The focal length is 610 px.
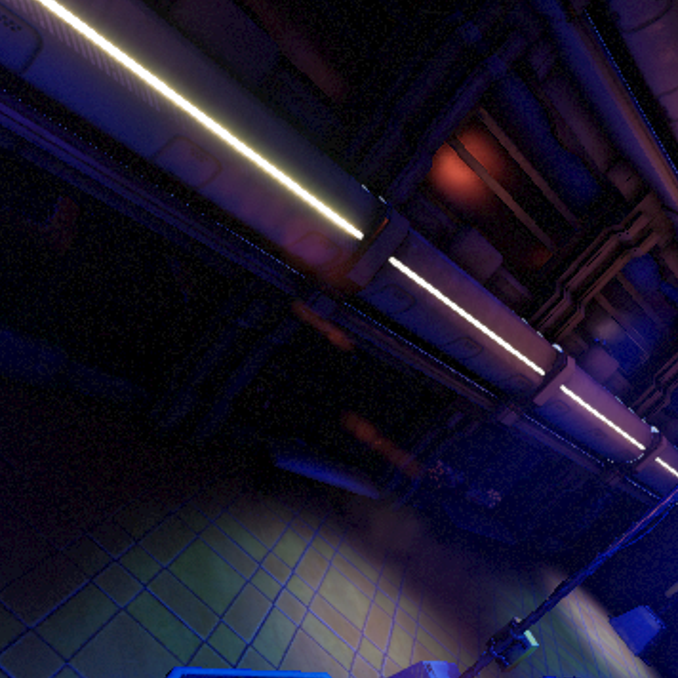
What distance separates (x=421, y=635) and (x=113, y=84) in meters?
8.67

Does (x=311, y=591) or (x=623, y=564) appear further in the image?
(x=623, y=564)

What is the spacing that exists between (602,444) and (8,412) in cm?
1148

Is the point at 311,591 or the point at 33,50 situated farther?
the point at 311,591

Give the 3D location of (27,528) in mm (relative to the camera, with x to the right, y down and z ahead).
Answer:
(-3190, 1961, 6198)

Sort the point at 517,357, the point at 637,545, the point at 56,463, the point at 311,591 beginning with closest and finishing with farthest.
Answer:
1. the point at 56,463
2. the point at 311,591
3. the point at 517,357
4. the point at 637,545

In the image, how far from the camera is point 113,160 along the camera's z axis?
6546 millimetres

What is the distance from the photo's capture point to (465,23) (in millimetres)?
7545

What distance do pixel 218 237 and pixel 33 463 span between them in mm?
3382

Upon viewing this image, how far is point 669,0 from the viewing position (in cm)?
755

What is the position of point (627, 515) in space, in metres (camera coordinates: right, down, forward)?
(8.71, 5.34, 17.90)

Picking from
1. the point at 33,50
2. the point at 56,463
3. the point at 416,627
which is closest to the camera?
the point at 33,50

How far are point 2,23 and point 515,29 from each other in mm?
5688

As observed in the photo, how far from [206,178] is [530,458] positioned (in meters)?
11.1

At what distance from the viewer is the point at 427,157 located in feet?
27.5

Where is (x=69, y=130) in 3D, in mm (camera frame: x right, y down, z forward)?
(-2678, -2057, 6272)

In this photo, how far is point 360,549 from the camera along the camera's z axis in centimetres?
1040

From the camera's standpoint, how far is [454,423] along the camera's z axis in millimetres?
11723

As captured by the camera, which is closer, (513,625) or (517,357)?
(513,625)

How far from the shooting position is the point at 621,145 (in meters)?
9.76

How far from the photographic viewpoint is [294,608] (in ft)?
26.0

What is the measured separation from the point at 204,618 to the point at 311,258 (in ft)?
14.7

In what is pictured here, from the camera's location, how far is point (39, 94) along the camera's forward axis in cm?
601
